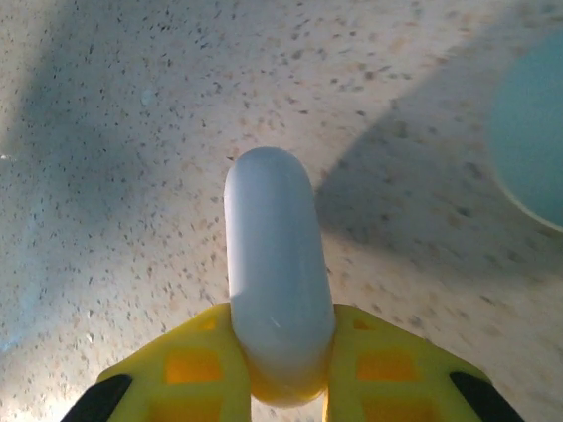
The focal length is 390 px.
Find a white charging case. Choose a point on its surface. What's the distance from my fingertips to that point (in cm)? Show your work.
Where the fingertips would meet: at (289, 331), depth ≈ 9.3 cm
White charging case: at (272, 244), depth ≈ 7.9 cm
Ahead = object depth - fingertip depth = 7.9 - 9.3 = -1.4 cm
Right of the fingertips ≈ -0.4 cm
Down from the fingertips ≈ -2.3 cm
Distance = √(ahead² + right² + down²) = √((-1.4)² + (-0.4)² + (-2.3)²) = 2.7 cm
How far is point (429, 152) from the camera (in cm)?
10.5
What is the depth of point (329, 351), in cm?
7.3
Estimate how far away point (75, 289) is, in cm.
19.9
